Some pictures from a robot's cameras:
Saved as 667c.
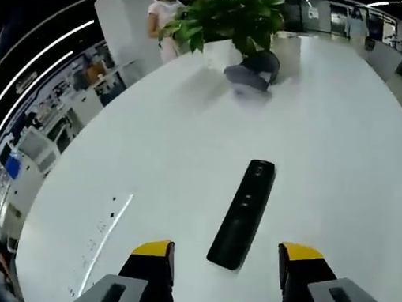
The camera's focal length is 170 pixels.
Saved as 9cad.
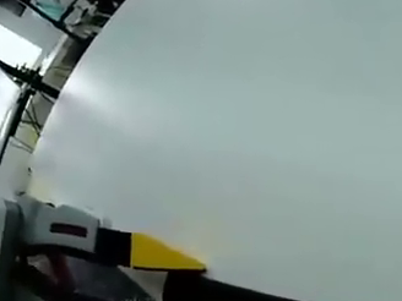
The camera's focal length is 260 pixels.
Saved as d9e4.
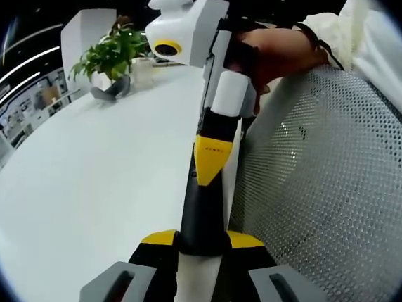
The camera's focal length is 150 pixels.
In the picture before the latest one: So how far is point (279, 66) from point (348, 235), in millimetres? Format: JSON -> {"estimate_mm": 142}
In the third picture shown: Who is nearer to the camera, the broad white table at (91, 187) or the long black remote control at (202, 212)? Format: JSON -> {"estimate": "long black remote control"}
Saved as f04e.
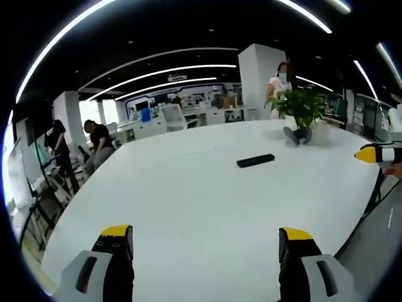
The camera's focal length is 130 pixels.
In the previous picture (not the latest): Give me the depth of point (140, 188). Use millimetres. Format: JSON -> {"estimate_mm": 169}
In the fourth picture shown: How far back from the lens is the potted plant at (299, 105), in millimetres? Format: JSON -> {"estimate_mm": 542}
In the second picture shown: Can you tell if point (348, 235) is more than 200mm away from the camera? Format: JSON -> {"estimate": false}
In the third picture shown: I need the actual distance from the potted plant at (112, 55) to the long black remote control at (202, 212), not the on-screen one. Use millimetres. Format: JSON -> {"estimate_mm": 644}
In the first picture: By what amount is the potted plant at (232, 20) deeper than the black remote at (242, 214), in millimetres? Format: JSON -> {"estimate_mm": 138}
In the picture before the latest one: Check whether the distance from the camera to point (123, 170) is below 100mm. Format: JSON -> {"estimate": false}
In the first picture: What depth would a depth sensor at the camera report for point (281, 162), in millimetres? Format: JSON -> {"estimate_mm": 234}
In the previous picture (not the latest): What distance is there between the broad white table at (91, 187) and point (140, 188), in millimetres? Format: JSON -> {"estimate_mm": 85}
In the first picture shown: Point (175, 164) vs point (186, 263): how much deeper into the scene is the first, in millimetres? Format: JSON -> {"estimate_mm": 122}
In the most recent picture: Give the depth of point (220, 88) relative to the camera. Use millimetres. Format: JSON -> {"estimate_mm": 4654}
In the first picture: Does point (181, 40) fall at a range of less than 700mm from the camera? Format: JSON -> {"estimate": true}
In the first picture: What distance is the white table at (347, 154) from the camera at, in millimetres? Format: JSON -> {"estimate_mm": 197}
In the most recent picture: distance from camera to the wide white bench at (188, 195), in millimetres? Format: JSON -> {"estimate_mm": 340}
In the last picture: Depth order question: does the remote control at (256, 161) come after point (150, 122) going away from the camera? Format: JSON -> {"estimate": false}
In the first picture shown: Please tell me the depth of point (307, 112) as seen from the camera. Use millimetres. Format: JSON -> {"estimate_mm": 291}
